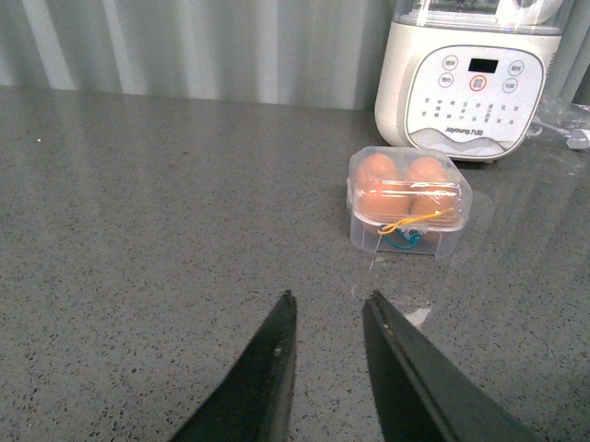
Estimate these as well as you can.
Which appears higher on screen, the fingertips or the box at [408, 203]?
The box at [408, 203]
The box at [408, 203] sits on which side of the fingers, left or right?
Right
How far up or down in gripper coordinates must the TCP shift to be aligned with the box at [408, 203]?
69 mm down
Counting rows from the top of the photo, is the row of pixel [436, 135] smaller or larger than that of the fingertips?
Smaller
